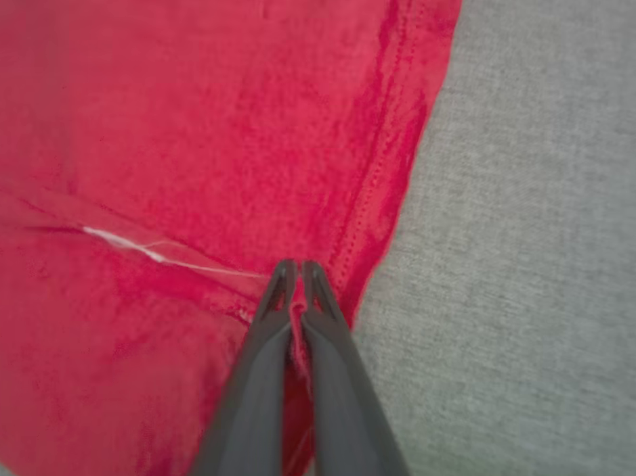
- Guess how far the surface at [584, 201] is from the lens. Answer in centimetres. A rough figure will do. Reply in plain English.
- Roughly 11 centimetres from the viewpoint.
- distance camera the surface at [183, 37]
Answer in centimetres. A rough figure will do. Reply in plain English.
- 13 centimetres from the camera.
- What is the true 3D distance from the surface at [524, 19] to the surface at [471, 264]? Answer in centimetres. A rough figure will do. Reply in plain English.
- Looks like 10 centimetres.
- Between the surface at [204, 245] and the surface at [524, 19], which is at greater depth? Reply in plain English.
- The surface at [524, 19] is the more distant one.
